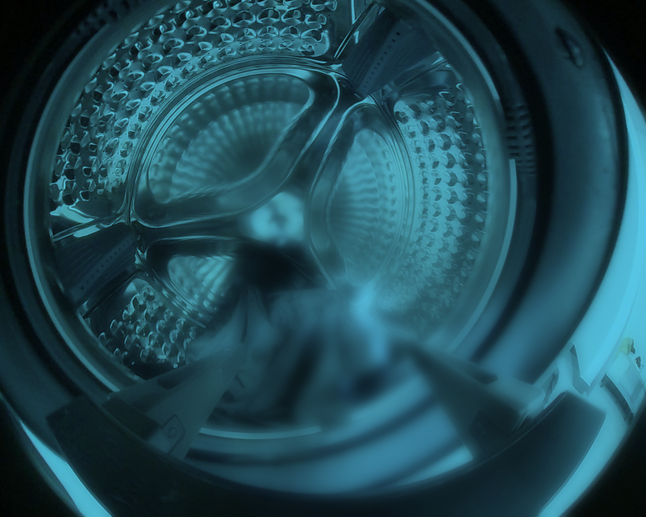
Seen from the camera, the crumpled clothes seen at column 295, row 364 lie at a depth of 15 cm.
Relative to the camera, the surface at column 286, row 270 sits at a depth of 28 cm.
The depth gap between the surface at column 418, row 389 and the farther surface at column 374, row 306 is 22 cm.
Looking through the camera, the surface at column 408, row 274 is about 28 cm away.
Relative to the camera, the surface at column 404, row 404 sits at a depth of 12 cm.
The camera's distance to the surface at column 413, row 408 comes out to 11 cm.
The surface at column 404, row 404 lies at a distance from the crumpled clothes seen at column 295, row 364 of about 11 cm.
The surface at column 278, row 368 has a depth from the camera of 15 cm.
